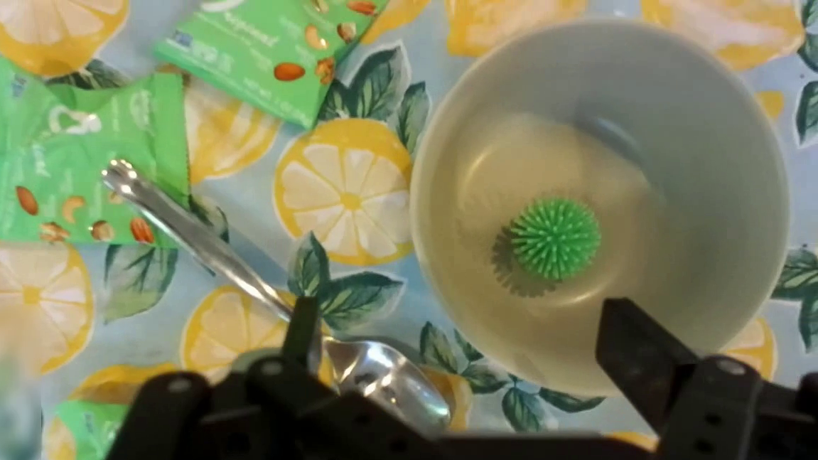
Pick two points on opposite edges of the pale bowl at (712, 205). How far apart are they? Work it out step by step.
True size ≈ 14.8 cm
Opposite edges: (426, 275), (772, 130)
Size in pixels = √((772 - 426)² + (275 - 130)²) = 375 px
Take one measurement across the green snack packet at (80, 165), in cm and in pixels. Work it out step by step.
True size ≈ 7.5 cm
Opposite edges: (76, 242), (85, 89)
Size in pixels = √((85 - 76)² + (242 - 89)²) = 153 px
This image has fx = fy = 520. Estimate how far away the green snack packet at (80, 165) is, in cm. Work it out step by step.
Distance from the camera = focal length · true size / size in pixels = 520 · 7.5 / 153 = 25.5 cm
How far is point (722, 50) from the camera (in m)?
0.264
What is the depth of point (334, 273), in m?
0.267
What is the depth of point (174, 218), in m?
0.259
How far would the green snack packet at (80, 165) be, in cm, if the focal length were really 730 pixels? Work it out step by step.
Distance from the camera = focal length · true size / size in pixels = 730 · 7.5 / 153 = 35.8 cm
